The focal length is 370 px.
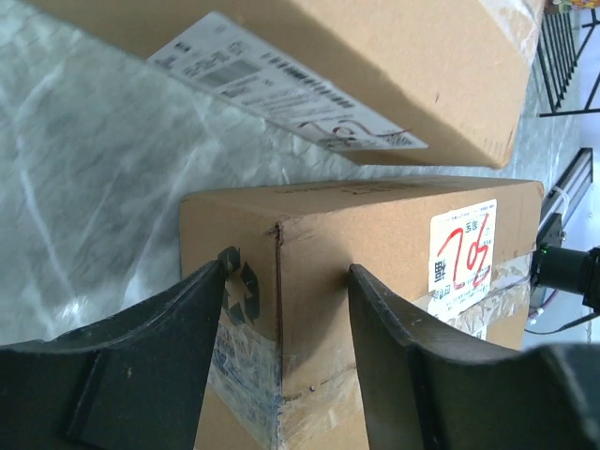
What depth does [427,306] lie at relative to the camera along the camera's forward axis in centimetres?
18.9

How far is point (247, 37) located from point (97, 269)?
0.13 m

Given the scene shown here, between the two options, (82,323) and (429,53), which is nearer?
(429,53)

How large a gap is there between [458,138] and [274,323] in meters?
0.12

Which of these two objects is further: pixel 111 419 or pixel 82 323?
pixel 82 323

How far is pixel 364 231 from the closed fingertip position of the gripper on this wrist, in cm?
3.6

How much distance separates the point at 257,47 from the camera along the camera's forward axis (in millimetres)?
132

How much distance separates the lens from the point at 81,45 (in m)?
0.16

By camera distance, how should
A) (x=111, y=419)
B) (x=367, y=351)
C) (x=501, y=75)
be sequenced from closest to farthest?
(x=111, y=419), (x=367, y=351), (x=501, y=75)

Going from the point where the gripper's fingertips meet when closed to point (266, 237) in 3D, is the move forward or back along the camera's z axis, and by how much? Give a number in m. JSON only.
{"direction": "back", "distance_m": 0.023}

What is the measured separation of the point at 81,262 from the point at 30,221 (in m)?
0.03

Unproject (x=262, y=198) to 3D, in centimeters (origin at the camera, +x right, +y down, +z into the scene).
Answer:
(-1.7, -1.3, 16.8)

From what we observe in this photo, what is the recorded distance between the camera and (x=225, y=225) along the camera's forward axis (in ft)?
0.49

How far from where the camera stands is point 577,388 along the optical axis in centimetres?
3.1

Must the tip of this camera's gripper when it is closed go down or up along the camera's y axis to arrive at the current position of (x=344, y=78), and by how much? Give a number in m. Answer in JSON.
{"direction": "up", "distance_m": 0.075}

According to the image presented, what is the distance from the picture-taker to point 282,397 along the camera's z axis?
0.436 feet

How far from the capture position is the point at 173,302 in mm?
98

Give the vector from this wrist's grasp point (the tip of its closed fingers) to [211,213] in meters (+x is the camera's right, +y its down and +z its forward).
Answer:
(-0.032, -0.024, 0.011)

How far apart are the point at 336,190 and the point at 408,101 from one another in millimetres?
67

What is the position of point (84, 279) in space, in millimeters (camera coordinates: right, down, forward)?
(-101, 25, 172)

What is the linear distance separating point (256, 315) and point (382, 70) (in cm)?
9.9

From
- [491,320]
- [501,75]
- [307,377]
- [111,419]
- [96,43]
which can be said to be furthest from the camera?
[491,320]

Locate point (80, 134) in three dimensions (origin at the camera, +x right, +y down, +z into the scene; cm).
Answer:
(-9.7, -4.1, 16.2)

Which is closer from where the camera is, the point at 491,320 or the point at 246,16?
the point at 246,16

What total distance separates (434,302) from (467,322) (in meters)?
0.05

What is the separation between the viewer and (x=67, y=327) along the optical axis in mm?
170

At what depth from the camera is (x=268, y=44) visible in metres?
0.13
